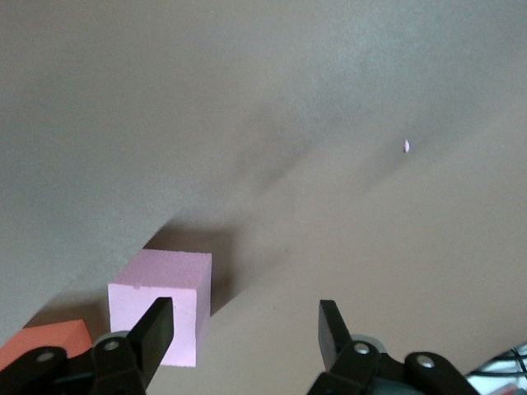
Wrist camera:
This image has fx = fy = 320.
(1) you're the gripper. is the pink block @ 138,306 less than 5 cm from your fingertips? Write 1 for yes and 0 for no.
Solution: 0
